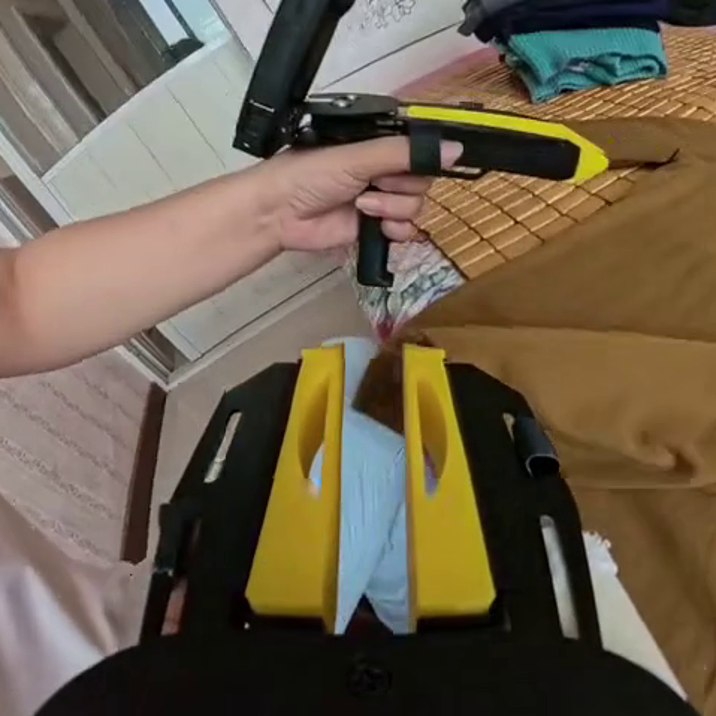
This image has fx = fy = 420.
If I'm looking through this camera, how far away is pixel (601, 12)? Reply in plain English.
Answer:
I'd estimate 435 millimetres.
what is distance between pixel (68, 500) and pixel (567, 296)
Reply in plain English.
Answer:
Just about 1421 millimetres.
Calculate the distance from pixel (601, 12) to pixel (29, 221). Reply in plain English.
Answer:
I get 1617 millimetres.
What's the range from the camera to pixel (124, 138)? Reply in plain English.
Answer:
Its depth is about 1073 millimetres.
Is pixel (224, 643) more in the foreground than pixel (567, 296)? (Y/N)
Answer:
Y
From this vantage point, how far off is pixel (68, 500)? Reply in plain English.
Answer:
1095 millimetres.
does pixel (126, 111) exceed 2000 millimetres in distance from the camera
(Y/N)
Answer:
N
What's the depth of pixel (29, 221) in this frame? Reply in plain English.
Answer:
About 1113 millimetres.
